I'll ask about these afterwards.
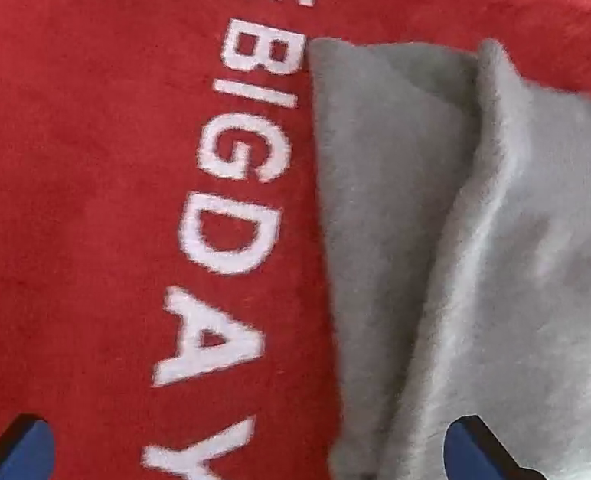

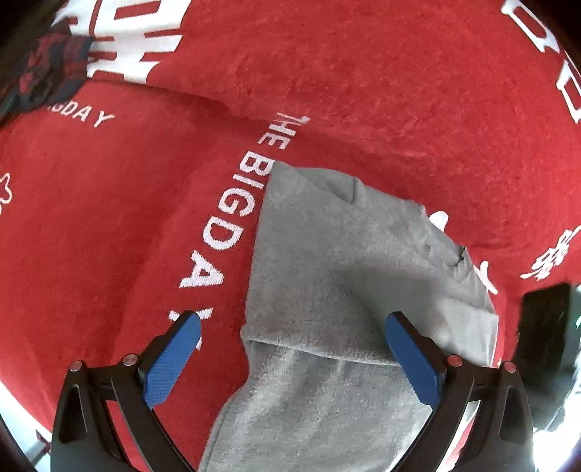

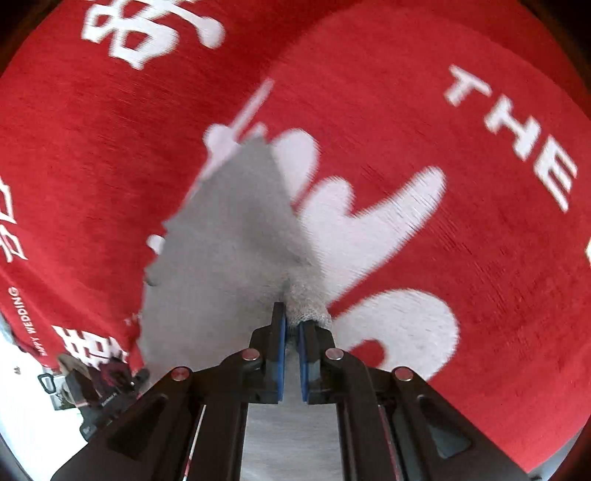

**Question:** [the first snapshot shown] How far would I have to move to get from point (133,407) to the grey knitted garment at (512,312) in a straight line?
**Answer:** 145 mm or so.

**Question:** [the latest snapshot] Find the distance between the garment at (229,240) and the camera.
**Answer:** 183 mm or so.

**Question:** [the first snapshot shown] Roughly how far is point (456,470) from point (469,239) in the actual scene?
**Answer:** 89 mm

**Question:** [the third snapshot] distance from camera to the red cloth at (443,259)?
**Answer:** The red cloth at (443,259) sits about 91 mm away.

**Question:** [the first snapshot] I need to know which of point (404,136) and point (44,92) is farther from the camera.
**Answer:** Farther: point (404,136)

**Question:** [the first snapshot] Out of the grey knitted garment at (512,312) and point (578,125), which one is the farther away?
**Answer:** Probably point (578,125).

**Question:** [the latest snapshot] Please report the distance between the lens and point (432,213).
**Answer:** Estimated at 95 mm.

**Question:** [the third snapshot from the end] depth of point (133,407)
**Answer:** It's about 151 mm away.

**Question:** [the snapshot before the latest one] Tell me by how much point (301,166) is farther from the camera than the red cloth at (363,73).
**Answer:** Approximately 92 mm.

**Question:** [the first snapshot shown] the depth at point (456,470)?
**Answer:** It's 105 mm away.

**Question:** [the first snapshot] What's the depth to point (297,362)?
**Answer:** It's about 169 mm away.

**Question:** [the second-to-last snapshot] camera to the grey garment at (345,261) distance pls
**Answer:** I'd estimate 192 mm.

